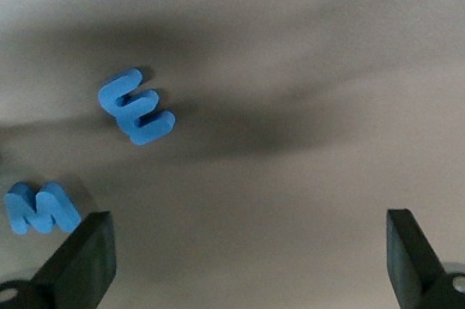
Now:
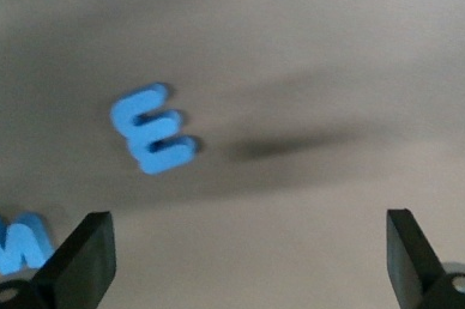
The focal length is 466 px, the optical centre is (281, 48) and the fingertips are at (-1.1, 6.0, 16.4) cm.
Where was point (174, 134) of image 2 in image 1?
[155, 110]
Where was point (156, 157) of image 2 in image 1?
[142, 131]
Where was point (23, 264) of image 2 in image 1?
[54, 223]
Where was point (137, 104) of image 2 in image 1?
[118, 88]
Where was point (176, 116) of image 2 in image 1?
[155, 95]
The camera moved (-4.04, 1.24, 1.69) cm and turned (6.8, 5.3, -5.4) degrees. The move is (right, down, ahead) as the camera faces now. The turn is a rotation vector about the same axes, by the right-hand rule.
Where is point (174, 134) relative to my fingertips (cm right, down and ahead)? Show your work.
In image 1: (155, 110)
Lens distortion: small
Corrected for the turn = (155, 110) rotated by (-6.8, -5.3, 5.4) degrees = (96, 155)
Shift in x = 96 - 174 = -78 px
Pixels from centre = 96 - 281 = -185 px
Depth = (focal length * move right - pixels from centre * move ahead) / shift = (466 * (-4.04) - (-185) * 1.69) / (-78) = (-1882.64 - (-312.65)) / (-78) = -1569.99 / (-78) = 20.1 cm
Right of the camera = (x - centre x) * depth / focal length = (174 - 281) * 20.1 / 466 = -4.6 cm
Down from the camera = (y - centre y) * depth / focal length = (134 - 48) * 20.1 / 466 = 3.7 cm
Offset = (right, down, depth) - fingertips = (-4.6, 3.7, 20.1) - (-1.1, 6.0, 16.4) = (-3.5, -2.3, 3.7) cm
Would closing now pinch that exact spot? no
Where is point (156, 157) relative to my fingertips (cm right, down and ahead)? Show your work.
In image 1: (142, 131)
Lens distortion: small
Corrected for the turn = (142, 131) rotated by (-6.8, -5.3, 5.4) degrees = (78, 177)
Shift in x = 78 - 156 = -78 px
Pixels from centre = 78 - 281 = -203 px
Depth = (focal length * move right - pixels from centre * move ahead) / shift = (466 * (-4.04) - (-203) * 1.69) / (-78) = (-1882.64 - (-343.07)) / (-78) = -1539.57 / (-78) = 19.7 cm
Right of the camera = (x - centre x) * depth / focal length = (156 - 281) * 19.7 / 466 = -5.3 cm
Down from the camera = (y - centre y) * depth / focal length = (157 - 48) * 19.7 / 466 = 4.6 cm
Offset = (right, down, depth) - fingertips = (-5.3, 4.6, 19.7) - (-1.1, 6.0, 16.4) = (-4.2, -1.4, 3.3) cm
Would closing now pinch that exact spot? no
